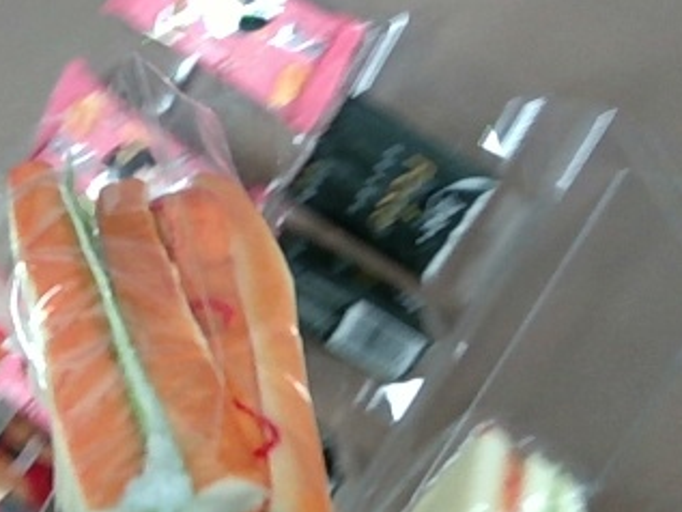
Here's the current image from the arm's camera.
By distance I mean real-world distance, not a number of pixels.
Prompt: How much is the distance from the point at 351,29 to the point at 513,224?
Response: About 149mm.

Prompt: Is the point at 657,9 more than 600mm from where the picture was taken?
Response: No.

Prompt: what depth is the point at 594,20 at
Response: About 450mm.

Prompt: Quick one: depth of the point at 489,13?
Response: About 447mm.

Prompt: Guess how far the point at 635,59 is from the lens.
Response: About 454mm.

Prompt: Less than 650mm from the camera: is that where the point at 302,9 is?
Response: Yes.

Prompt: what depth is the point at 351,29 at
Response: About 390mm.

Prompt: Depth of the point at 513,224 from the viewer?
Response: About 469mm.

